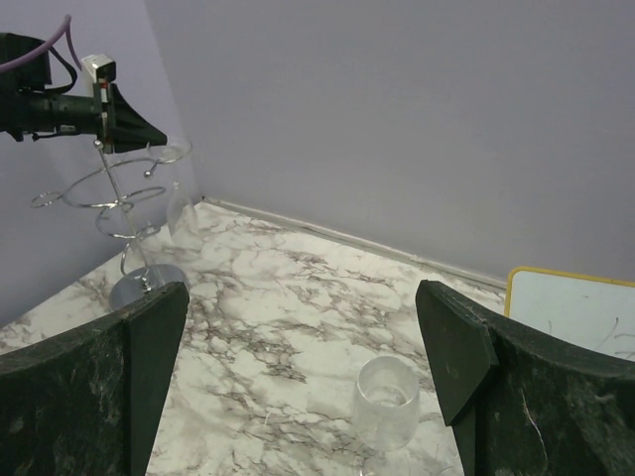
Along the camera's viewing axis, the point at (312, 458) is forty-eight centimetres out.
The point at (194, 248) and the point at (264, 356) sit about thirty-five centimetres from each other.
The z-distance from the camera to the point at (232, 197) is one hundred three centimetres.
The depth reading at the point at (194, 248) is eighty-seven centimetres.
